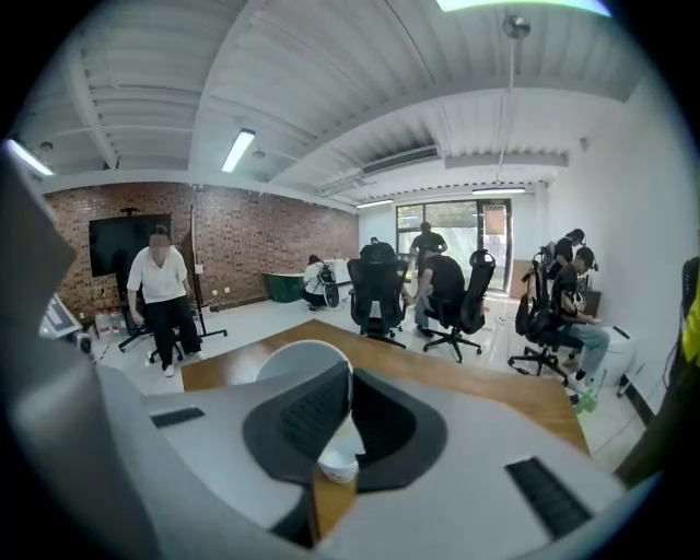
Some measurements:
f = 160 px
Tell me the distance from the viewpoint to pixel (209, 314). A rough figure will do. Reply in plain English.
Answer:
I'd estimate 2.5 m.
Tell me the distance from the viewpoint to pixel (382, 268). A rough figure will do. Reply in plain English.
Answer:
I'd estimate 1.4 m.
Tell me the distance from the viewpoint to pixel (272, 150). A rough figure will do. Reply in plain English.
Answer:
I'd estimate 2.4 m.
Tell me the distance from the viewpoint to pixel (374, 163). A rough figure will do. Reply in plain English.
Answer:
I'd estimate 2.7 m.
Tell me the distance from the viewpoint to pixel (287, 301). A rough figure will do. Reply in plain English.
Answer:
I'd estimate 3.5 m.
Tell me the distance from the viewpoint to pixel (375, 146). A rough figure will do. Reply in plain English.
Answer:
I'd estimate 2.5 m.
